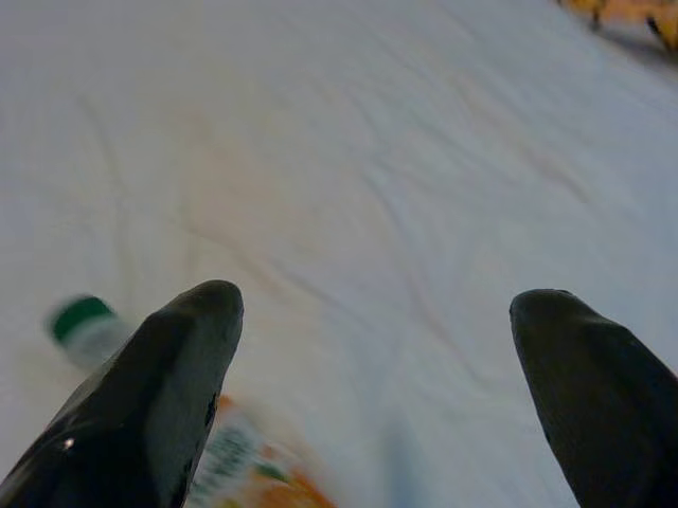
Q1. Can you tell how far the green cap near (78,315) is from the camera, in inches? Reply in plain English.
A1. I'd estimate 9 inches.

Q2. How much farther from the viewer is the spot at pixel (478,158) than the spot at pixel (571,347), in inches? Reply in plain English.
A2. 12 inches.

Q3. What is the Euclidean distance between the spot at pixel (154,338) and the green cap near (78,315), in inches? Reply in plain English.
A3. Around 8 inches, point to point.

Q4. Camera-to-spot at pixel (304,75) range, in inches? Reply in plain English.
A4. 17 inches.

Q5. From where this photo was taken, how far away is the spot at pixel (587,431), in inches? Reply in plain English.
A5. I'd say 3 inches.

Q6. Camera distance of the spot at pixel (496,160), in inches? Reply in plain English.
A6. Around 15 inches.

